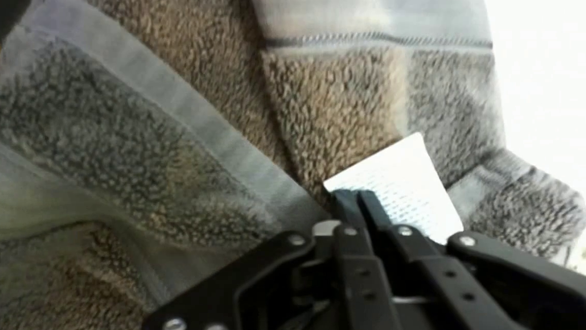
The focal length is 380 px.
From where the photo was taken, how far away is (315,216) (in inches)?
6.74

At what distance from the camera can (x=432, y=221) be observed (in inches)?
6.86

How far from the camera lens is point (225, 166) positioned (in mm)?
167

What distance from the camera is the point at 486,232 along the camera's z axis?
6.75 inches

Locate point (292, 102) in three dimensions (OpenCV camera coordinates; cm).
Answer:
(0.0, -2.8, 16.8)

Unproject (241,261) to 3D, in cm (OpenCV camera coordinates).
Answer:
(-1.5, 2.8, 10.8)

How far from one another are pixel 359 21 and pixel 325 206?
8.7 cm

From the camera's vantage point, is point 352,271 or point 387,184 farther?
point 387,184

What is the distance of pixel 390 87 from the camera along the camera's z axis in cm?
17.8

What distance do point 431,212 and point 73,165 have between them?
0.522 feet

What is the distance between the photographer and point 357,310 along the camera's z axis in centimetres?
8.1

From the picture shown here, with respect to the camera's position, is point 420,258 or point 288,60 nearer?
point 420,258

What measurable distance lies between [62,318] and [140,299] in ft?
0.122

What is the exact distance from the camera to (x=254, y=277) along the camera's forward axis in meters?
0.101

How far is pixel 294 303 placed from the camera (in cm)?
12.2
